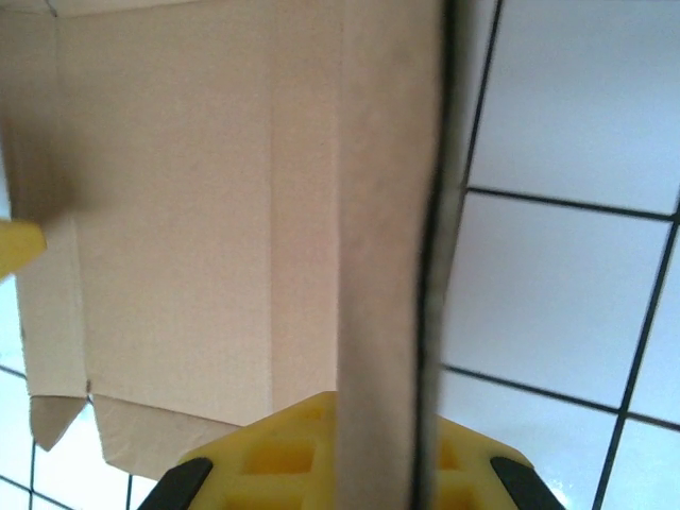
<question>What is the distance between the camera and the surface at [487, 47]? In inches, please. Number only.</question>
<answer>8.5</answer>
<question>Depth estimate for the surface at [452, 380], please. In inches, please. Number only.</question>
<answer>9.3</answer>
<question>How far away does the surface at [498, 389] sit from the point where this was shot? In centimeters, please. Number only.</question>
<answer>23.0</answer>
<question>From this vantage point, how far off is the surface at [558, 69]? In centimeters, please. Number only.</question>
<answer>20.6</answer>
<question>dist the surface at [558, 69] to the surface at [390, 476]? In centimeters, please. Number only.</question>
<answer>21.8</answer>
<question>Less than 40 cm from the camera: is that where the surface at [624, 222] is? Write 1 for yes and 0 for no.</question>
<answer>1</answer>
